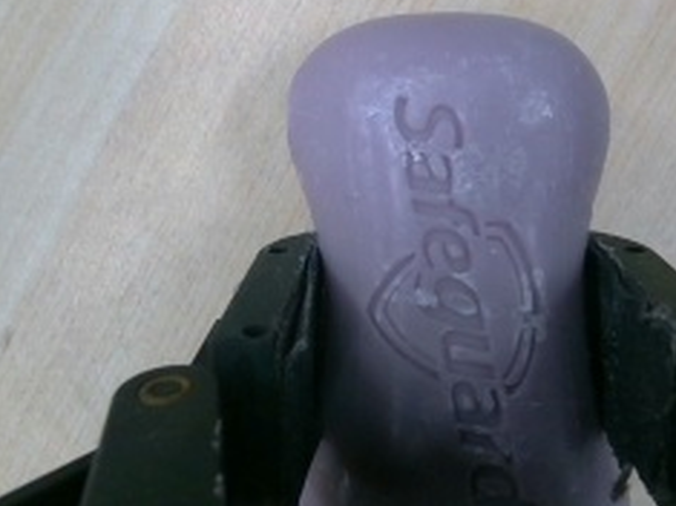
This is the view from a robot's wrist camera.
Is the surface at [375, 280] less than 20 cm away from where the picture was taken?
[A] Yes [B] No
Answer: A
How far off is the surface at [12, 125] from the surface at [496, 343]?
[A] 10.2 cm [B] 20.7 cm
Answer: A
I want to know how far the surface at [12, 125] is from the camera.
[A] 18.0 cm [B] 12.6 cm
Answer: B
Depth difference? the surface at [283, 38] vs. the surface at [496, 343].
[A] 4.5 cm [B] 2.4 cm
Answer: A
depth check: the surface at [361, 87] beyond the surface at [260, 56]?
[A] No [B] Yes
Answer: A
